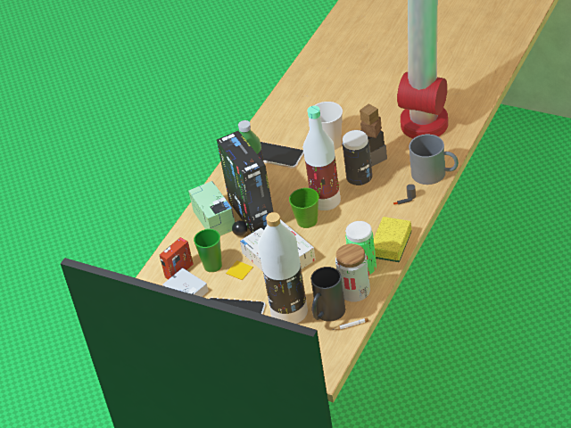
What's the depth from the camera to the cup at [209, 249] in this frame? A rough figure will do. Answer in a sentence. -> That's 3.4 meters.
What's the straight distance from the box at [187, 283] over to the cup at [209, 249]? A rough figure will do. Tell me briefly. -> About 0.1 meters.
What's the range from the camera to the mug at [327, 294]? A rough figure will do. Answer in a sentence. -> I'd estimate 3.2 meters.
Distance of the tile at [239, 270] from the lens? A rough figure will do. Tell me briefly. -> Approximately 3.4 meters.
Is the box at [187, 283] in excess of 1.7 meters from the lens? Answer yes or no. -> yes
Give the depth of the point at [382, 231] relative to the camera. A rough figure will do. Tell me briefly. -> Estimated at 3.4 meters.
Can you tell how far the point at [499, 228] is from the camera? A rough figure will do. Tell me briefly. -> About 4.4 meters.
